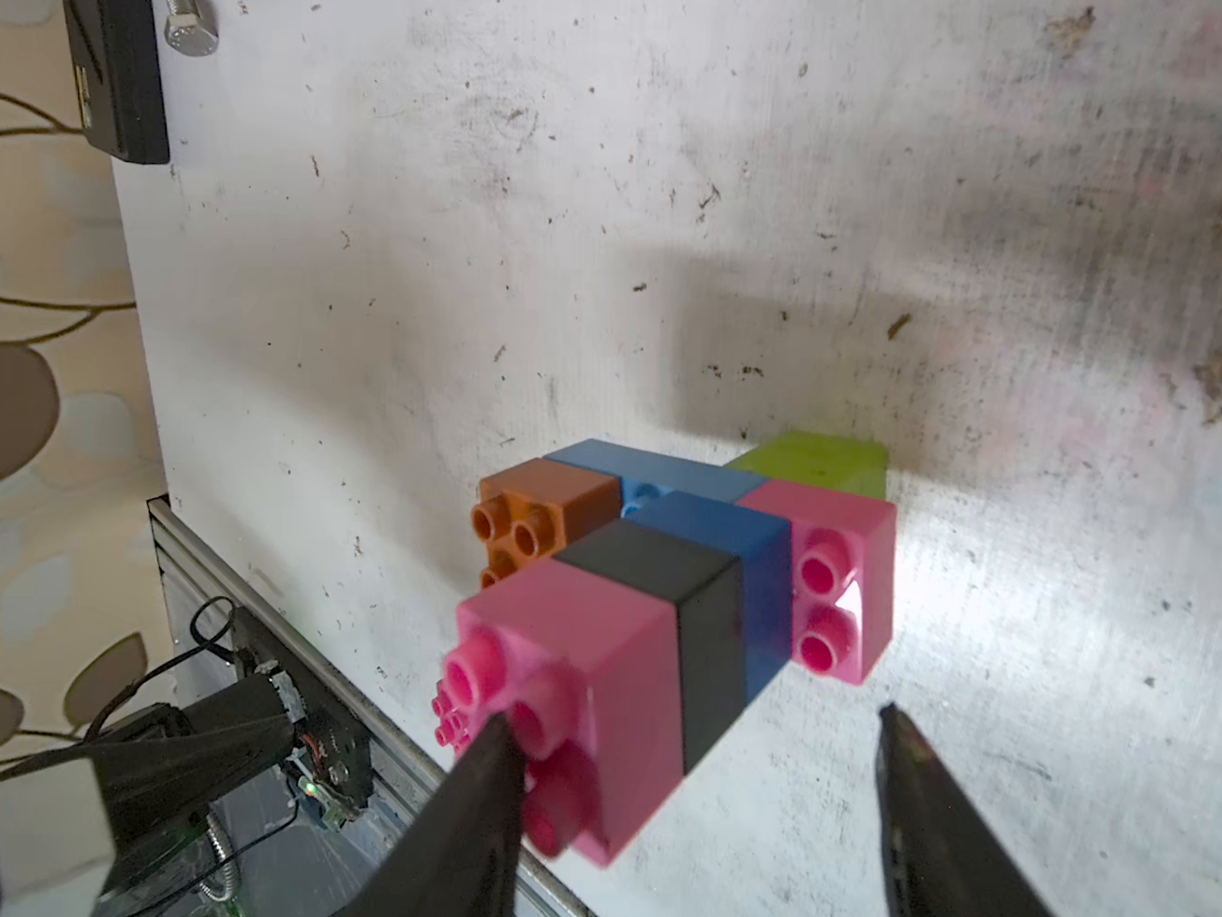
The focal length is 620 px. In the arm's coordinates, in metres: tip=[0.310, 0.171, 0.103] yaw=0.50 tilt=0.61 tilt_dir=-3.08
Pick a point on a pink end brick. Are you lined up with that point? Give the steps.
Pink end brick: pixel (840, 539)
Where the gripper would land, going straight down: (826, 608)
Offset right in the image ≈ 0.002 m
Offset up in the image ≈ 0.014 m
Image right, in the arm's axes = (cos(yaw), sin(yaw)) = (cos(0.50), sin(0.50)) = (0.878, 0.479)
Image up, in the arm's axes = (-sin(yaw), cos(yaw)) = (-0.479, 0.878)
Move = offset right × image right + offset up × image up = 0.002 × (0.878, 0.479) + 0.014 × (-0.479, 0.878) = (-0.005, 0.013) m
Target = tip + move = (0.310, 0.171) + (-0.005, 0.013) = (0.305, 0.184) m
Length of the move = √((-0.005)² + 0.013²) = 0.014 m
Lined up (within 0.02 m)? 0.014 < 0.02, so yes
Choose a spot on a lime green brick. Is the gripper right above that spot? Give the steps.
Lime green brick: pixel (803, 458)
Where the gripper would land, going straight down: (826, 608)
Offset right in the image ≈ -0.023 m
Offset up in the image ≈ 0.016 m
Image right, in the arm's axes = (cos(yaw), sin(yaw)) = (cos(0.50), sin(0.50)) = (0.878, 0.479)
Image up, in the arm's axes = (-sin(yaw), cos(yaw)) = (-0.479, 0.878)
Move = offset right × image right + offset up × image up = -0.023 × (0.878, 0.479) + 0.016 × (-0.479, 0.878) = (-0.028, 0.003) m
Target = tip + move = (0.310, 0.171) + (-0.028, 0.003) = (0.282, 0.174) m
Length of the move = √((-0.028)² + 0.003²) = 0.028 m
Lined up (within 0.02 m)? 0.028 ≥ 0.02, so no
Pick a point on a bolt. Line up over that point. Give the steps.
Bolt: pixel (189, 31)
Where the gripper would land, going straight down: (826, 608)
Offset right in the image ≈ -0.399 m
Offset up in the image ≈ 0.178 m
Image right, in the arm's axes = (cos(yaw), sin(yaw)) = (cos(0.50), sin(0.50)) = (0.878, 0.479)
Image up, in the arm's axes = (-sin(yaw), cos(yaw)) = (-0.479, 0.878)
Move = offset right × image right + offset up × image up = -0.399 × (0.878, 0.479) + 0.178 × (-0.479, 0.878) = (-0.436, -0.035) m
Target = tip + move = (0.310, 0.171) + (-0.436, -0.035) = (-0.126, 0.136) m
Length of the move = √((-0.436)² + (-0.035)²) = 0.437 m
Lined up to begin with (within 0.02 m)? 0.437 ≥ 0.02, so no
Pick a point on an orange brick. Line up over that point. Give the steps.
Orange brick: pixel (543, 505)
Where the gripper would land, going straight down: (826, 608)
Offset right in the image ≈ -0.067 m
Offset up in the image ≈ 0.013 m
Image right, in the arm's axes = (cos(yaw), sin(yaw)) = (cos(0.50), sin(0.50)) = (0.878, 0.479)
Image up, in the arm's axes = (-sin(yaw), cos(yaw)) = (-0.479, 0.878)
Move = offset right × image right + offset up × image up = -0.067 × (0.878, 0.479) + 0.013 × (-0.479, 0.878) = (-0.065, -0.021) m
Target = tip + move = (0.310, 0.171) + (-0.065, -0.021) = (0.245, 0.150) m
Length of the move = √((-0.065)² + (-0.021)²) = 0.068 m
Lined up to begin with (within 0.02 m)? 0.068 ≥ 0.02, so no
